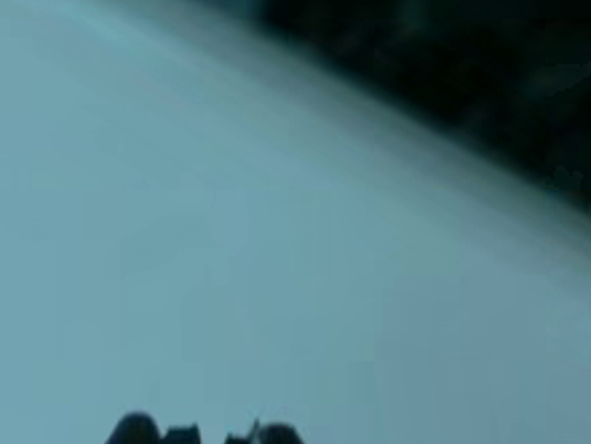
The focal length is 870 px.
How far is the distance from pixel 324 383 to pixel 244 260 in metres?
0.096

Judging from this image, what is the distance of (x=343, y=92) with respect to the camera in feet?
1.472

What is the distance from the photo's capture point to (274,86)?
1.385 feet

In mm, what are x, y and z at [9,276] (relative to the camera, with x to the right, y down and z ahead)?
(-145, 28, 430)

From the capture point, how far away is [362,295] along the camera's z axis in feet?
1.584

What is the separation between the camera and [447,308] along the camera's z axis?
50.0 centimetres

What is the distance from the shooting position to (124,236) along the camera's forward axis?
0.435 metres

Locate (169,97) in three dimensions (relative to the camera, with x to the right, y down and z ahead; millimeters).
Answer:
(-60, -59, 408)

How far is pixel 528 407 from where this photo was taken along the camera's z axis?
0.548 metres

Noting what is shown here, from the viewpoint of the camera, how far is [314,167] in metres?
0.442

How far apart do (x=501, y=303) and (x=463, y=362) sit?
42mm

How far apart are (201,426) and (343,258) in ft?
0.419

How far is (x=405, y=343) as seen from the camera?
0.504m

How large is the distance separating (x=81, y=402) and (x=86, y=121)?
0.533 feet

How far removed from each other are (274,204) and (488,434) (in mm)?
213

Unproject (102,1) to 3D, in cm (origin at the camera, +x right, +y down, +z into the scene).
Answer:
(-8.8, -10.0, 38.4)

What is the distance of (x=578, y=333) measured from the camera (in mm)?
531

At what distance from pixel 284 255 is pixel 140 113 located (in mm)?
110
